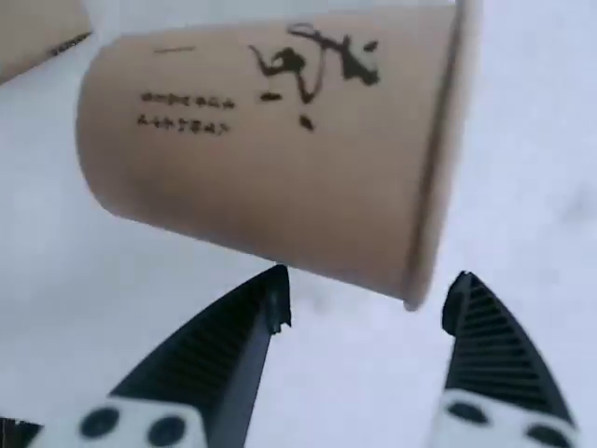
Q: Verify: the printed cup at column 280, row 140 has smaller depth from the camera than the spot at pixel column 408, row 350.
A: yes
Q: The spot at pixel column 502, row 259 closer than 230mm to the lens?
A: yes
Q: What distance is the spot at pixel column 488, row 329 from the camera at?
A: 98mm
Q: Compared with the spot at pixel column 485, row 402, is the spot at pixel column 385, row 338 closer to the camera?
A: no
Q: I need to know if the spot at pixel column 486, row 167 is closer than 290mm to the camera.
A: yes
Q: I want to know how far the spot at pixel column 155, row 301 is from the camera.
A: 185mm
